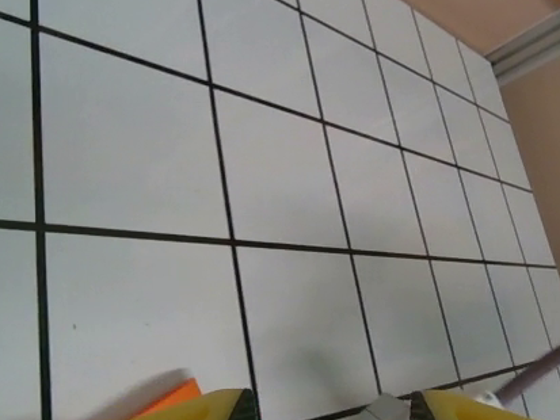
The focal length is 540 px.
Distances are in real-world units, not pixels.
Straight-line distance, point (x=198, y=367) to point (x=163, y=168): 4 inches.
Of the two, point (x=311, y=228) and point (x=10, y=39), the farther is point (x=311, y=228).
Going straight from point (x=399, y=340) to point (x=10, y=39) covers 11 inches.
